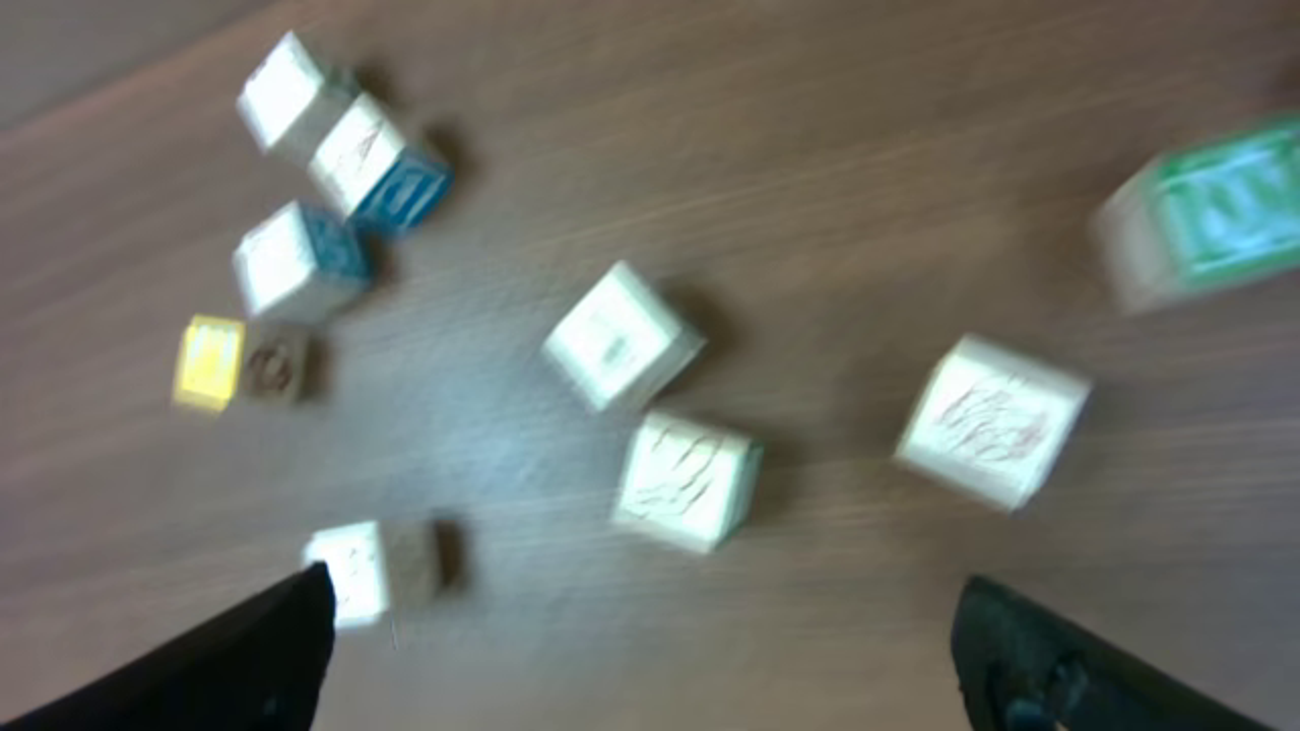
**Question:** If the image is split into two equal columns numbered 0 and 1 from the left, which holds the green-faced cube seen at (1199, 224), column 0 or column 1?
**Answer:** column 1

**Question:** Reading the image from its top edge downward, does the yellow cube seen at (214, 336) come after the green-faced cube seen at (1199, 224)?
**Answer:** yes

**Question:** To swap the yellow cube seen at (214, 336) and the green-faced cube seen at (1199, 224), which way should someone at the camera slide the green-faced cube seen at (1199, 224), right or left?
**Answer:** left

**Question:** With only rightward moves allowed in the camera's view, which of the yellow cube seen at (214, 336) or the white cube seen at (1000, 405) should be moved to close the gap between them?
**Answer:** the yellow cube

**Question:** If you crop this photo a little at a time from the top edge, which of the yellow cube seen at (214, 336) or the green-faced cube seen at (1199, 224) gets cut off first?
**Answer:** the green-faced cube

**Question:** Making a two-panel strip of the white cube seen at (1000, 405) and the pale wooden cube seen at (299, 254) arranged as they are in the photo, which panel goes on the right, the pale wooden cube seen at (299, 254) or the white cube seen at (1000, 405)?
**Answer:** the white cube

